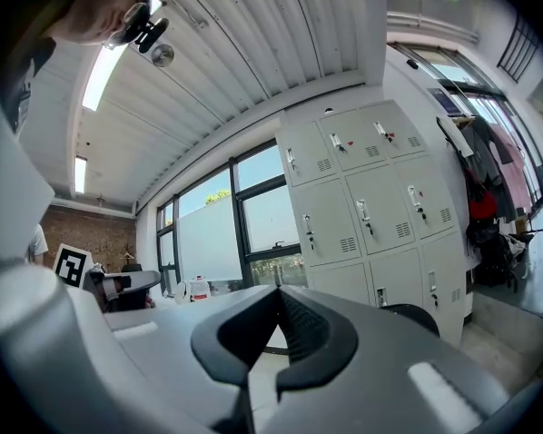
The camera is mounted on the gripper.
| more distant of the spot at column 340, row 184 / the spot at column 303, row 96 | spot at column 303, row 96 |
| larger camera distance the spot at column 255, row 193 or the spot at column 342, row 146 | spot at column 255, row 193 |
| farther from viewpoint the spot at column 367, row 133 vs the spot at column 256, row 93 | spot at column 256, row 93 |
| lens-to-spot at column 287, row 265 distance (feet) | 4.8 |
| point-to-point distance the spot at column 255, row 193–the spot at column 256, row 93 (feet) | 4.2 |
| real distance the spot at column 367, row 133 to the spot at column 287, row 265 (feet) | 4.5 |
